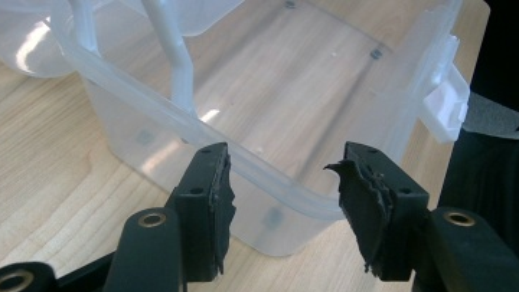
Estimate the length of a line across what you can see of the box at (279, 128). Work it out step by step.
Physical size ≈ 24.8 cm
Opposite edges: (104, 128), (459, 128)
Size in the image = 459 − 104 = 355 px
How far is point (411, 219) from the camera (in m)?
0.079
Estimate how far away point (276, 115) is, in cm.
28.6
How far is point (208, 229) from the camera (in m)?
0.081
